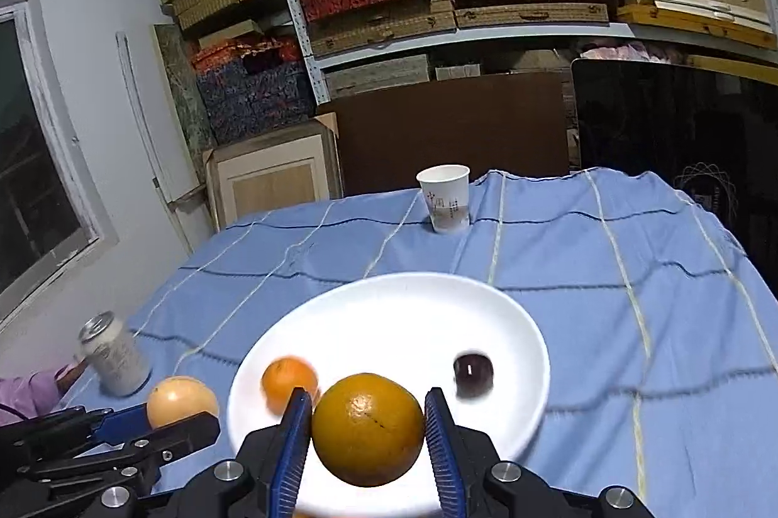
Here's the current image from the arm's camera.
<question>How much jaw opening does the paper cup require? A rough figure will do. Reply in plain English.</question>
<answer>The width across the paper cup works out to 6 centimetres.</answer>
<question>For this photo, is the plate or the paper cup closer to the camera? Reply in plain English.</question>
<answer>Comparing how far the plate and the paper cup are from the camera, the nearer is the plate.</answer>
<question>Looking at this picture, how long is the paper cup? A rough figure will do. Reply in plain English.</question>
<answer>The physical length of the paper cup comes to roughly 9 centimetres.</answer>
